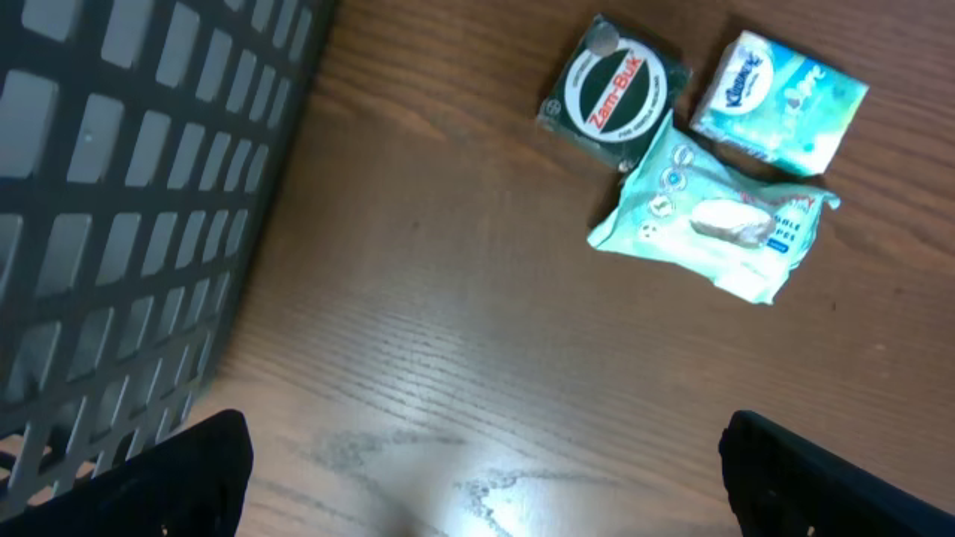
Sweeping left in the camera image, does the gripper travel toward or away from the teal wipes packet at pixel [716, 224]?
Away from
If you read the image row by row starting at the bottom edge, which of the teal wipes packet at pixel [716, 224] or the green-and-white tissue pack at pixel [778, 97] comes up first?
The teal wipes packet
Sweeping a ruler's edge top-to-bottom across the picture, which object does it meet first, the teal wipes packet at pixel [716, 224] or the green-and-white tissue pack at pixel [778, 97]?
The green-and-white tissue pack
